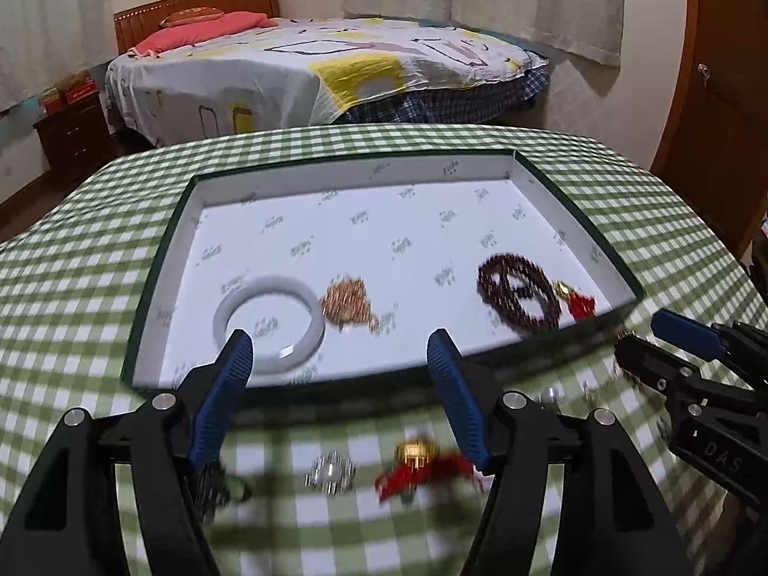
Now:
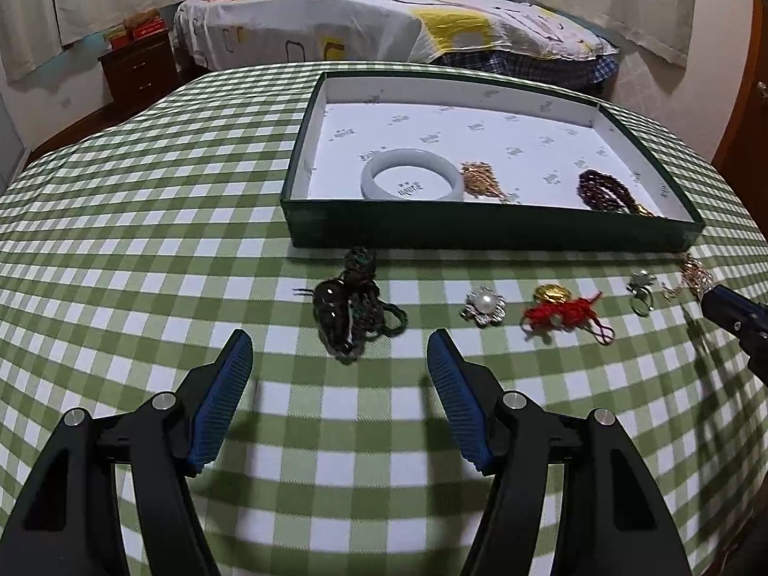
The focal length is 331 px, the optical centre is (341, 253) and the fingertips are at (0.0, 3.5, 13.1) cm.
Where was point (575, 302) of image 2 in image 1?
[444, 459]
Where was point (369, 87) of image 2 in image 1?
[242, 186]
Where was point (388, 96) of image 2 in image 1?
[265, 191]
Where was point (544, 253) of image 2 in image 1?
[416, 391]
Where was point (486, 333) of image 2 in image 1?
[334, 503]
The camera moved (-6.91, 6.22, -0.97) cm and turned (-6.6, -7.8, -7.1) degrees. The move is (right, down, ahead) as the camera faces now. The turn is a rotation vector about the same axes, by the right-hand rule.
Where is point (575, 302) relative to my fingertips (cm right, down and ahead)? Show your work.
Same point in image 1: (444, 459)
Lens distortion: too large to triangulate
Depth ≈ 14.0 cm
Right of the camera ≈ 12.3 cm
Down from the camera ≈ 2.6 cm
Offset = (right, down, depth) − fingertips = (12.3, 2.6, 14.0) − (0.0, 3.5, 13.1) = (12.3, -0.9, 0.9) cm
If I closed now, would that point be between the fingertips? no
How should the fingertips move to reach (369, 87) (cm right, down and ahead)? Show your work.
Same point in image 1: (242, 186)
Lens distortion: too large to triangulate
Depth ≈ 30.4 cm
Right of the camera ≈ 2.8 cm
Down from the camera ≈ -16.8 cm
Offset = (right, down, depth) − fingertips = (2.8, -16.8, 30.4) − (0.0, 3.5, 13.1) = (2.8, -20.3, 17.3) cm
If I closed now, would that point be between the fingertips? no
